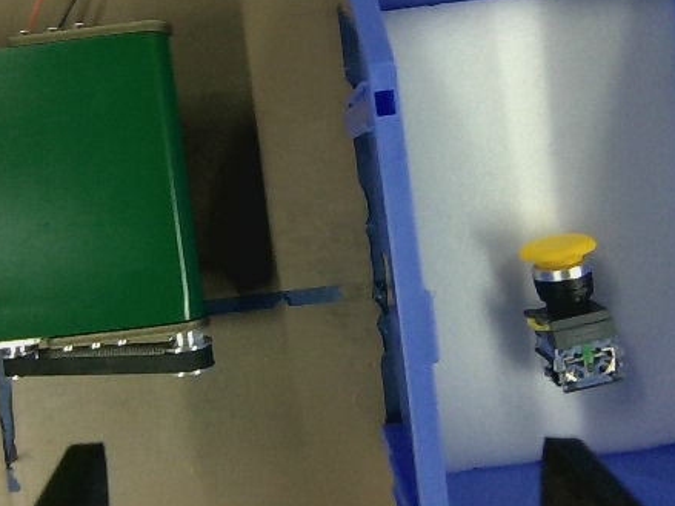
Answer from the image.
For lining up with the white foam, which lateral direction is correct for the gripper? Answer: right
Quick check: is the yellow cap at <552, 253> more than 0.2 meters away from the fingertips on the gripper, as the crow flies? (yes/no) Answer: yes
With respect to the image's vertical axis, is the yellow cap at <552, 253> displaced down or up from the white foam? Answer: down
